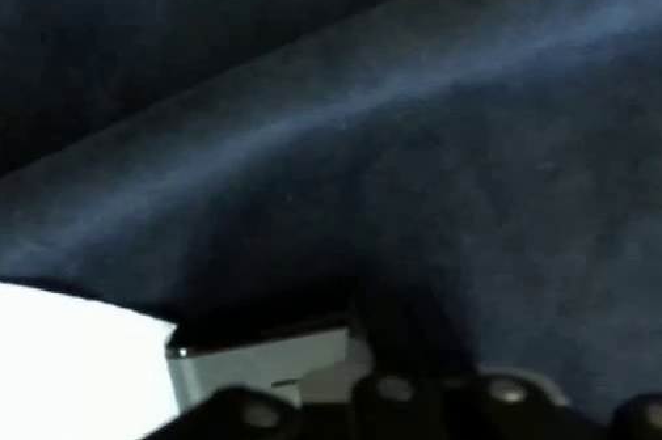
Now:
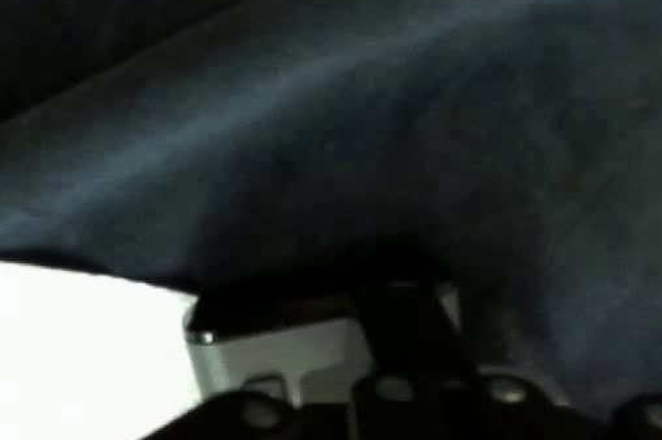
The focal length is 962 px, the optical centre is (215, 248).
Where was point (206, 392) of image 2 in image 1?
[184, 402]
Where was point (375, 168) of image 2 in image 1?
[328, 216]
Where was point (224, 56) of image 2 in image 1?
[201, 119]
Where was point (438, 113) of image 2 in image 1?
[380, 172]
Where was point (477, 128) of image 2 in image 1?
[413, 185]
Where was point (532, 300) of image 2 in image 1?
[463, 330]
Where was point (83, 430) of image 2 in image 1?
[78, 434]
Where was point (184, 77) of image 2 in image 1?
[168, 136]
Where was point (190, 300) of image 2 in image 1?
[170, 327]
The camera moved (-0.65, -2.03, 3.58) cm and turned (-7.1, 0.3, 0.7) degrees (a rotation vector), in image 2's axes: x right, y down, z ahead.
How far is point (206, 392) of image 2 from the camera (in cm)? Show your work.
Same point in image 1: (184, 402)
Lens distortion: small
With the camera's turn undone = (184, 402) rotated by (7.1, -0.3, -0.7) degrees = (180, 282)
Shift in y = 282 - 392 = -110 px
Pixels from centre = 282 - 248 = 34 px
Depth = (focal length * move down - pixels from centre * move ahead) / shift = (962 * (-2.03) - 34 * 3.58) / (-110) = (-1952.86 - 121.72) / (-110) = -2074.58 / (-110) = 18.9 cm
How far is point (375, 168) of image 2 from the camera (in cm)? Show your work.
Same point in image 1: (328, 216)
Lens distortion: small
With the camera's turn undone = (328, 216) rotated by (7.1, -0.3, -0.7) degrees = (323, 94)
Shift in y = 94 - 168 = -74 px
Pixels from centre = 94 - 248 = -154 px
Depth = (focal length * move down - pixels from centre * move ahead) / shift = (962 * (-2.03) - (-154) * 3.58) / (-74) = (-1952.86 - (-551.32)) / (-74) = -1401.54 / (-74) = 18.9 cm
